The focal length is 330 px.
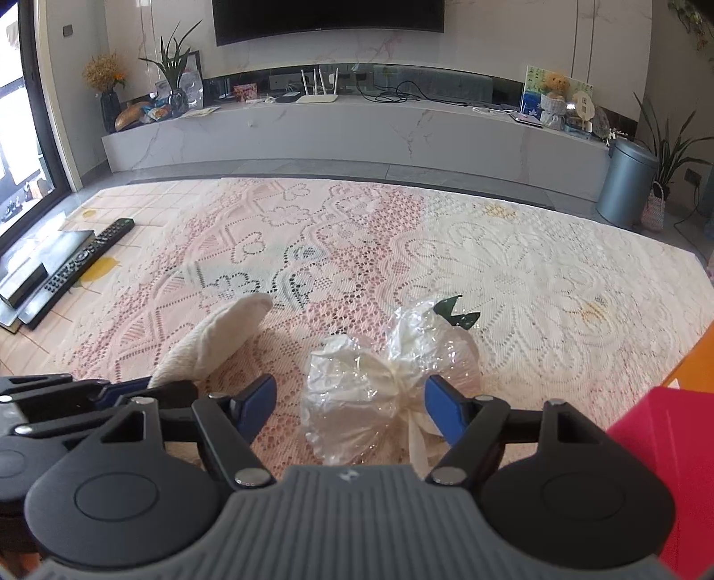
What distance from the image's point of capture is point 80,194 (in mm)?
1732

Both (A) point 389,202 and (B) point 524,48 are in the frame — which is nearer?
(A) point 389,202

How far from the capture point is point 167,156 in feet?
5.701

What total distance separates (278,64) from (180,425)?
1996 mm

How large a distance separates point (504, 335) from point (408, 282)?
10.0 cm

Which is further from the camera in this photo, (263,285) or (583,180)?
(583,180)

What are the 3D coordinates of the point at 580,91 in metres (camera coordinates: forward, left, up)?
(1.164, -1.169, 1.082)

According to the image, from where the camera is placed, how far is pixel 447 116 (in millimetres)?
1319

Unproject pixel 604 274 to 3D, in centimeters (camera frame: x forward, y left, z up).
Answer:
(31.2, -29.6, 3.2)

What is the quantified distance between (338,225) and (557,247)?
0.876 ft

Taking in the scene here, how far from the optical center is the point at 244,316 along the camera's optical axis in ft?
0.649

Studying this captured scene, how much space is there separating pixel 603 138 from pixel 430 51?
1002mm

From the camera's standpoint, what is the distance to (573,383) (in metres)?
0.217

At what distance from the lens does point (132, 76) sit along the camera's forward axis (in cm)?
155.1

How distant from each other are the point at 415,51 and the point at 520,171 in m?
0.808

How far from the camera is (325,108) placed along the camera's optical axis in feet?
4.627

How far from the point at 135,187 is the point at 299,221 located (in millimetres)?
416

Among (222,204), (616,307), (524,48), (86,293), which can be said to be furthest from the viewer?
(524,48)

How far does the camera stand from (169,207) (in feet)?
1.444

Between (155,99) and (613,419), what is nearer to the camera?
(613,419)

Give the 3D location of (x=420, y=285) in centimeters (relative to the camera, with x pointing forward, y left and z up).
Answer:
(30.3, -6.1, 1.5)

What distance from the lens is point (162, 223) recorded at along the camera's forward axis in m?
0.407

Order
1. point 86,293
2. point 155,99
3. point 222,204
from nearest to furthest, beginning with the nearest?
point 86,293
point 222,204
point 155,99
